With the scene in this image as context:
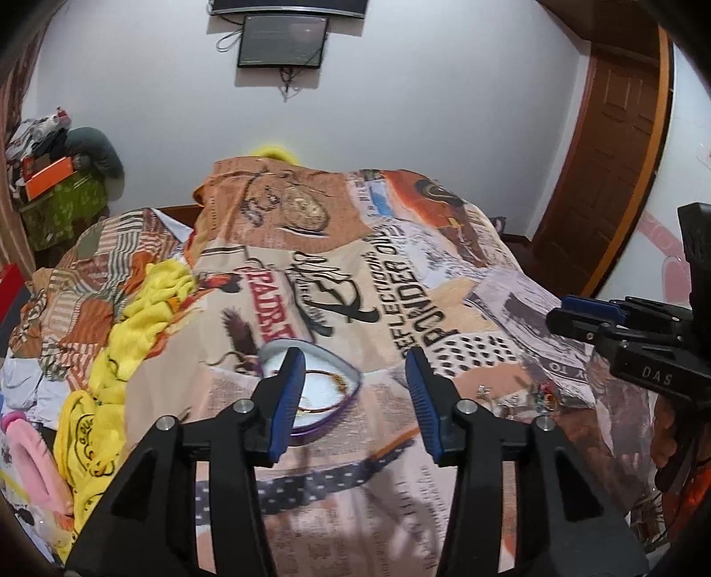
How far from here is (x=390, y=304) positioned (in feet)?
1.17

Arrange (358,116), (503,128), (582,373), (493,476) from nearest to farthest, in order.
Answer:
(493,476), (582,373), (358,116), (503,128)

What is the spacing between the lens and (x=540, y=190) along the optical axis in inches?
70.60

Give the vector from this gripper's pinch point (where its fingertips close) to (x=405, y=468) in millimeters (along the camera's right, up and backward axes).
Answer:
(37, -103, -40)

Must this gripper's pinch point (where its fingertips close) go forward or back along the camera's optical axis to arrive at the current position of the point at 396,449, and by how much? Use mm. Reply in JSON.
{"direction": "forward", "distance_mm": 60}

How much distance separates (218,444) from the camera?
0.06m

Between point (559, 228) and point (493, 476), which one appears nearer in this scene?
point (493, 476)

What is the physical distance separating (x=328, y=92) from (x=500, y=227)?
1.29 meters

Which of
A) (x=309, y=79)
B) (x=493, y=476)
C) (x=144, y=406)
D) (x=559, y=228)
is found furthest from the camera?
(x=559, y=228)

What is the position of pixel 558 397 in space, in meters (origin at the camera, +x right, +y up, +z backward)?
(0.228, -0.126, -0.226)

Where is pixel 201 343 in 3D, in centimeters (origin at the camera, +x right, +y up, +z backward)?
(-16.1, -5.9, -24.7)

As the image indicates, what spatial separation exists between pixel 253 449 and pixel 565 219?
7.650ft

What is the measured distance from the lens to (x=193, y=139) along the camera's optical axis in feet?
3.53

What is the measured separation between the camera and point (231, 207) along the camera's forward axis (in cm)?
50.2

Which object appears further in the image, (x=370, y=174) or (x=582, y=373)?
(x=370, y=174)

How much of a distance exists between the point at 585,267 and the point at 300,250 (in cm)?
196.3

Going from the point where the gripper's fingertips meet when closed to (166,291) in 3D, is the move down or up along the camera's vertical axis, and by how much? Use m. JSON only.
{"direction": "up", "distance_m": 0.026}

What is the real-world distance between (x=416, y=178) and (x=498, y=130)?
3.793 ft

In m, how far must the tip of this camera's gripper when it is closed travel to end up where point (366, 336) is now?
0.19

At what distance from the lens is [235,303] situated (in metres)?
0.30

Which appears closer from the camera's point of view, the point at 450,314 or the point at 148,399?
the point at 148,399

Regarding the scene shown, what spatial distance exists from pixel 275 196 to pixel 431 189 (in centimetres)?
47.8

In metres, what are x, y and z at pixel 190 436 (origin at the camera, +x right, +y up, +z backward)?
(-0.050, -0.045, -0.062)

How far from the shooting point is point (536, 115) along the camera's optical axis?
52.73 inches

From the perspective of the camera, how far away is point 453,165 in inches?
60.54

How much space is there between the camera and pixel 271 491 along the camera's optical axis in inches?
6.48

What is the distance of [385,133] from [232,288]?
4.451 feet
